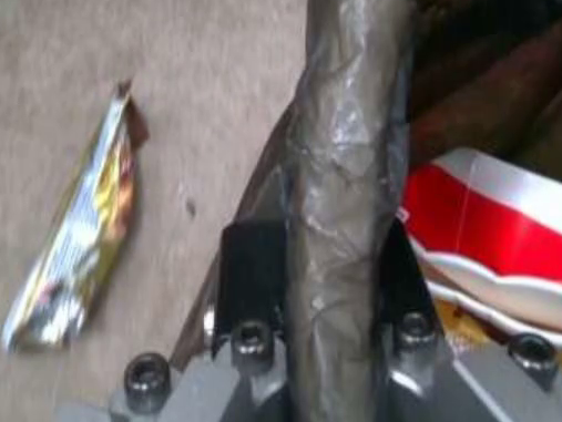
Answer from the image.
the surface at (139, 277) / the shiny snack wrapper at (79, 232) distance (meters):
0.054
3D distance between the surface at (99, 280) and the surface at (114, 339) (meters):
0.035
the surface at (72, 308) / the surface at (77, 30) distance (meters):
0.274
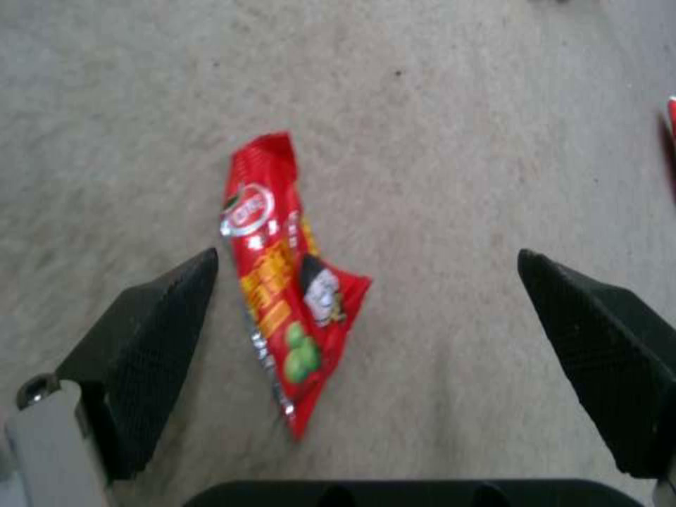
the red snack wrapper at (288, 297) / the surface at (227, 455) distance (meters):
0.046
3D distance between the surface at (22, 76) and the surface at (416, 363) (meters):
0.170
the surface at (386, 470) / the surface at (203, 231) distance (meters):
0.104
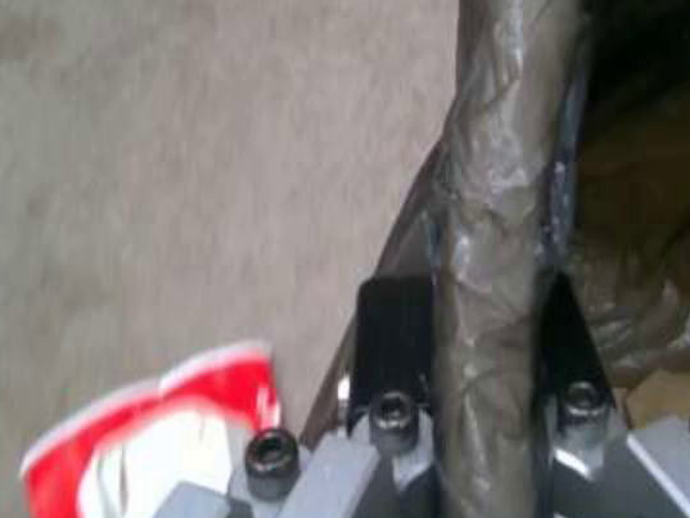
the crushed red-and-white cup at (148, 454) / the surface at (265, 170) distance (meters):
0.233
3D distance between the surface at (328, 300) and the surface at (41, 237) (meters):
0.236
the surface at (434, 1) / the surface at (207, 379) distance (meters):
0.420
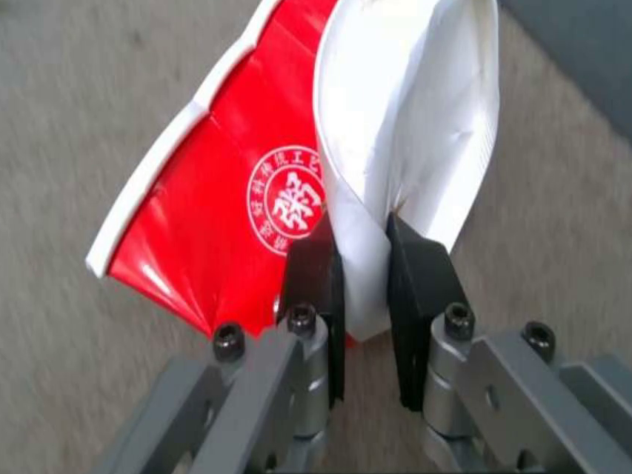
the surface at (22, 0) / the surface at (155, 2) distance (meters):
0.072
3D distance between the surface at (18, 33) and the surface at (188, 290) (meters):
0.171
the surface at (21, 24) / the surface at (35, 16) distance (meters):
0.008
